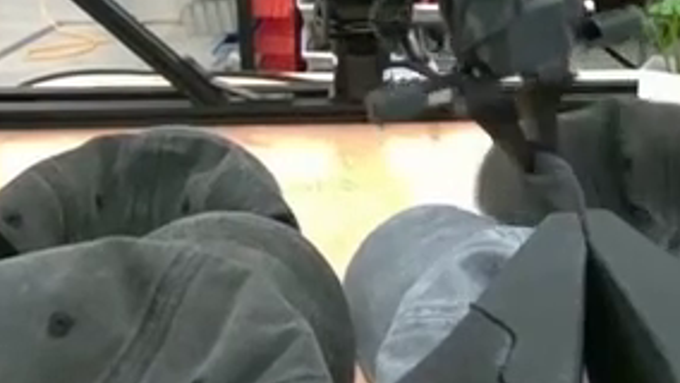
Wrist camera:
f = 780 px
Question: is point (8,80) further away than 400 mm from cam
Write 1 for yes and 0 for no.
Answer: 1

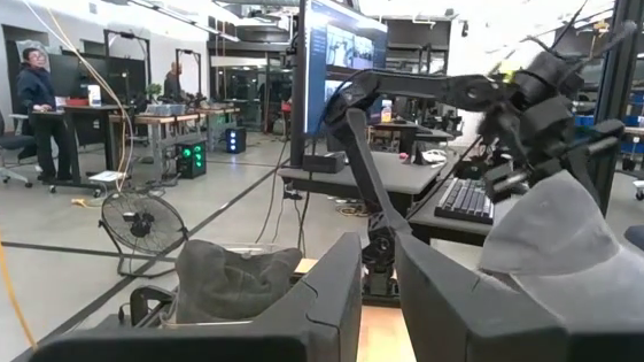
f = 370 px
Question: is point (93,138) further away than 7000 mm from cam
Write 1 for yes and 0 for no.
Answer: 0

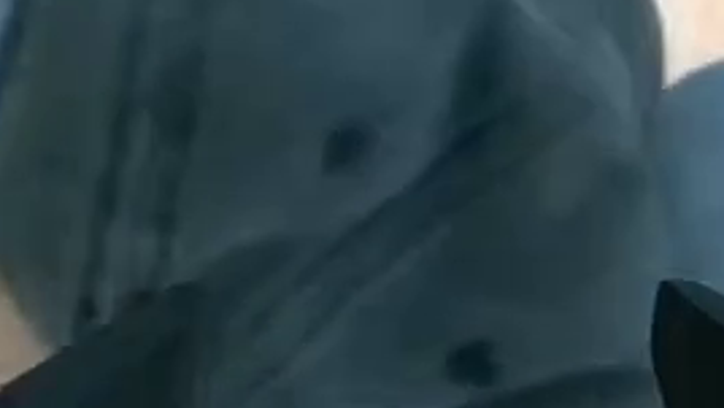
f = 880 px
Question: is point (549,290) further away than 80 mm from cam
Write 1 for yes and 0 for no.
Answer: 1

